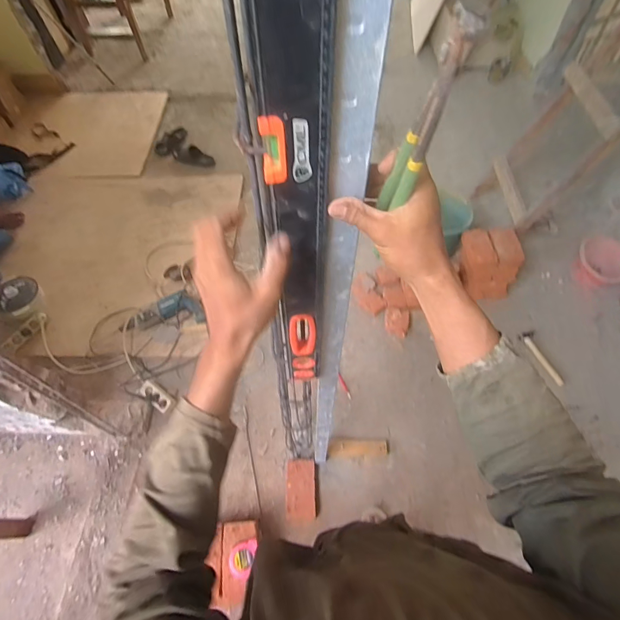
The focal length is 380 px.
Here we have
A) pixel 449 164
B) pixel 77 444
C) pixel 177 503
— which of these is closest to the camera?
pixel 177 503

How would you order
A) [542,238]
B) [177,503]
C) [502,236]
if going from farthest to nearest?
[542,238] → [502,236] → [177,503]

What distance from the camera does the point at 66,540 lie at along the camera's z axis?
1.223m

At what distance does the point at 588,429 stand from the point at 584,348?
1.209ft

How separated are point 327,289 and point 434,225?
0.608ft

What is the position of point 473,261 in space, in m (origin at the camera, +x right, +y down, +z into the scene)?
(0.725, -0.215, 1.663)

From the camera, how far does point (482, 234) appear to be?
1675mm

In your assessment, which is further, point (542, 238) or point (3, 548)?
point (542, 238)

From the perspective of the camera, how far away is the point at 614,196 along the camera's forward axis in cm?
191.9

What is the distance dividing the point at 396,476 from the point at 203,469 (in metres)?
1.202

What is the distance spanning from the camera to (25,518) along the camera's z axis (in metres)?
1.259

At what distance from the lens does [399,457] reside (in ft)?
4.640

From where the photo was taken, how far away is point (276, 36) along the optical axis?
25.5cm

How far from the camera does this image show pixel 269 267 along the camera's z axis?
1.193 feet

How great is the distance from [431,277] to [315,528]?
1.195 metres

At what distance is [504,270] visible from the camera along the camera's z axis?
5.582ft

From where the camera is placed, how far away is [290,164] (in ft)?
1.099

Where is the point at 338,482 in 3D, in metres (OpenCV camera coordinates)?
(0.103, 0.625, 1.363)

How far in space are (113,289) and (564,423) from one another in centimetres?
190.3

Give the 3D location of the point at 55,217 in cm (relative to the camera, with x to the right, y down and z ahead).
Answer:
(-135.7, -49.0, 200.0)

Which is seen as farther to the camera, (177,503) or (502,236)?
(502,236)

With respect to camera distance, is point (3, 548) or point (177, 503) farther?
point (3, 548)

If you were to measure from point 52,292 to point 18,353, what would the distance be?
321 millimetres
